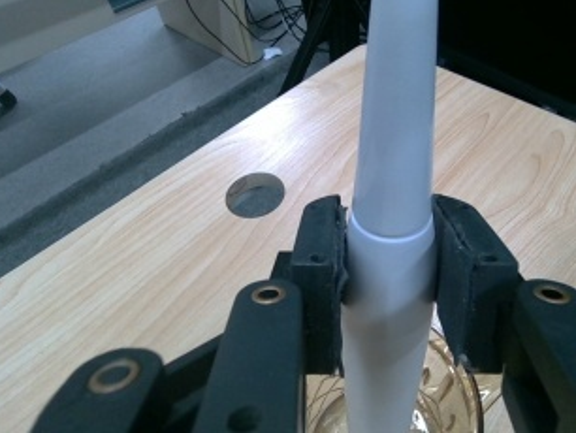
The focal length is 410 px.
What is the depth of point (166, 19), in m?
1.75
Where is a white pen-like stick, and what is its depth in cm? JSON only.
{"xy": [386, 311], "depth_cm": 9.4}
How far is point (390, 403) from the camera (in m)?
0.13
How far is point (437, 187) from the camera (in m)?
0.34
